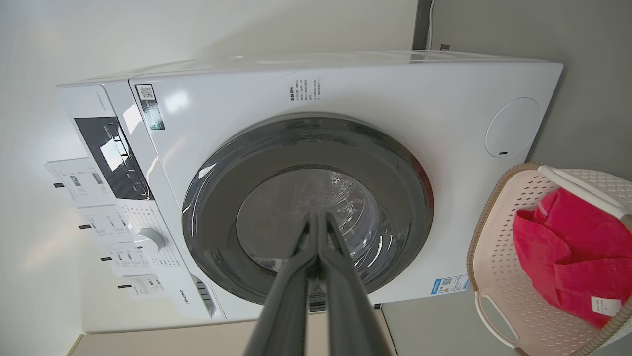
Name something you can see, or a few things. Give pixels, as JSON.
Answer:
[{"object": "laundry basket", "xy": [498, 237]}]

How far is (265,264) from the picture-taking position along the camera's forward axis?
52.1 centimetres
